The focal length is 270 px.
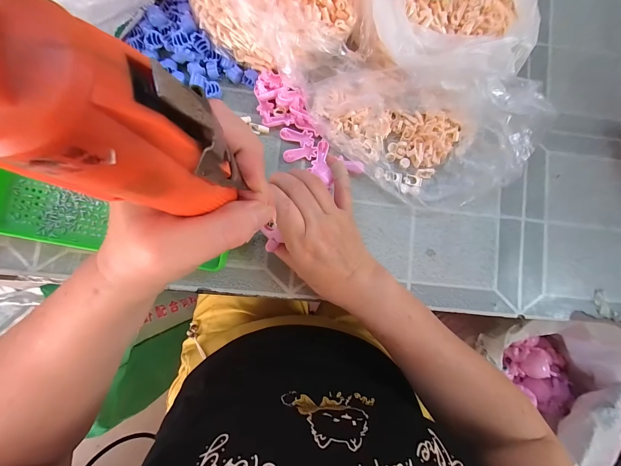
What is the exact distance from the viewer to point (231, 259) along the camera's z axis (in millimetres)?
312

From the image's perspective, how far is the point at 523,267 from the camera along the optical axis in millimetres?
336

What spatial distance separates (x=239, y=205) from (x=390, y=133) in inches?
10.36

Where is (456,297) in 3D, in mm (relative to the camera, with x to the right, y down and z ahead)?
(174, 76, 326)

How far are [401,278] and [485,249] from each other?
113mm

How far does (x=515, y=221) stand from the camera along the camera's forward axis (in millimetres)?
336

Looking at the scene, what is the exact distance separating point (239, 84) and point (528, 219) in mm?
397

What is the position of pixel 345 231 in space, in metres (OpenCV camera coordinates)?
(0.034, -0.002, 0.266)

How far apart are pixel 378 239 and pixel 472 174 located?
0.133 m

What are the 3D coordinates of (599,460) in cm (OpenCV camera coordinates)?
(63.4, 49.8, 60.0)

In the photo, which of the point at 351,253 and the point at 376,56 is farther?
the point at 376,56

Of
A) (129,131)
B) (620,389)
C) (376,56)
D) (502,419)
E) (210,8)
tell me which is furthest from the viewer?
(620,389)

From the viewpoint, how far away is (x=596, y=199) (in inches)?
13.76

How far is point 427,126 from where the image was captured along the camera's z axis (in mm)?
322

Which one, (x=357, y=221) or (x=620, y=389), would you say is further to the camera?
(x=620, y=389)

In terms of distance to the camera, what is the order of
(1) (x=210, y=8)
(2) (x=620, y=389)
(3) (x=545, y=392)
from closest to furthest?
(1) (x=210, y=8)
(2) (x=620, y=389)
(3) (x=545, y=392)

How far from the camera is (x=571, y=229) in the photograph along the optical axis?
347 millimetres

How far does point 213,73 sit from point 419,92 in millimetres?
238

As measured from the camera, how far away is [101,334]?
6.98 inches

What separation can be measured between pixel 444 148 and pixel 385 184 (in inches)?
3.18

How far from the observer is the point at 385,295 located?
271 mm

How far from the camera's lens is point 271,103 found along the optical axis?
12.94 inches
